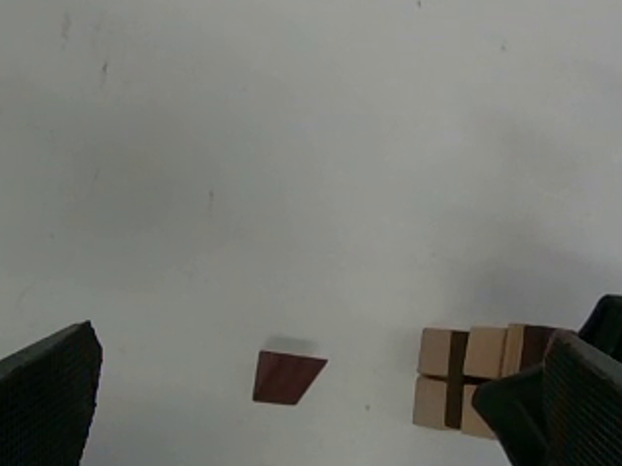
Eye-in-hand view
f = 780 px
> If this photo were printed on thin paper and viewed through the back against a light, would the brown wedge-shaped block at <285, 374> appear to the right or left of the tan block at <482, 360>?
right
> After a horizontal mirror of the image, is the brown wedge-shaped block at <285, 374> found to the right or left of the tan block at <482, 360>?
right
